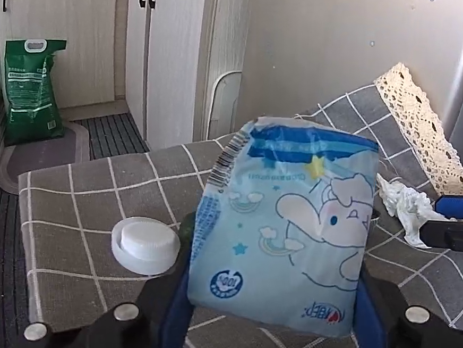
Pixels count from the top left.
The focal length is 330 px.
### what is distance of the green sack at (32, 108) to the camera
roughly 1.016 m

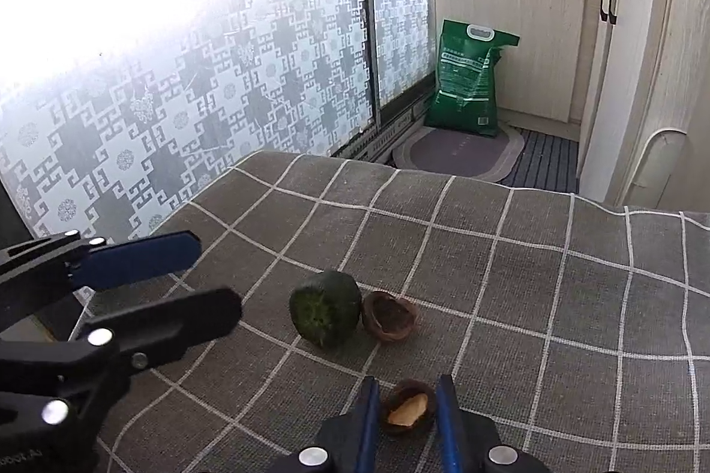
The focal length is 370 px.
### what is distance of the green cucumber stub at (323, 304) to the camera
roughly 0.129 m

